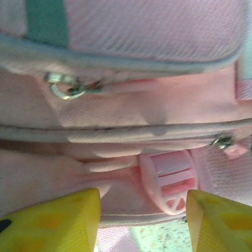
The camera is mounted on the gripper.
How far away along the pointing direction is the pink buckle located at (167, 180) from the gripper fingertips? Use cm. 1cm from the fingertips.
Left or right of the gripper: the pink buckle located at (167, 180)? Right!
